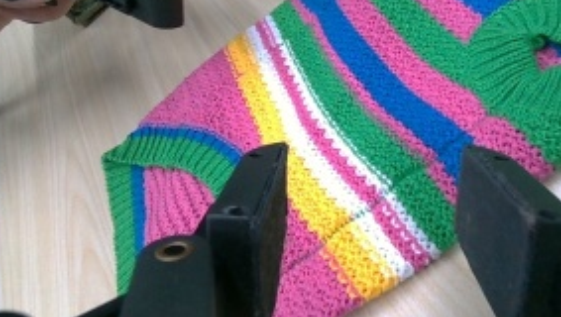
[request] Please identify which of the spot at pixel (42, 250) and the spot at pixel (355, 264) is nearest the camera.
A. the spot at pixel (355, 264) B. the spot at pixel (42, 250)
[reply] A
[request] The spot at pixel (145, 284): less than 0.14 m from camera?
A. No B. Yes
[reply] B
[request] Work out how far the spot at pixel (102, 102) is from the camera's viewpoint.
A. 0.16 m B. 0.31 m C. 0.08 m
[reply] B
[request] Now find how far the spot at pixel (102, 102) is from the spot at pixel (355, 264).
A. 0.23 m B. 0.13 m
[reply] A
[request] Is the spot at pixel (395, 155) more remote from the camera than the spot at pixel (147, 175)?
A. Yes B. No
[reply] B
[request] Quick one: depth of the spot at pixel (195, 82)?
A. 0.43 m B. 0.14 m C. 0.25 m D. 0.08 m
[reply] C
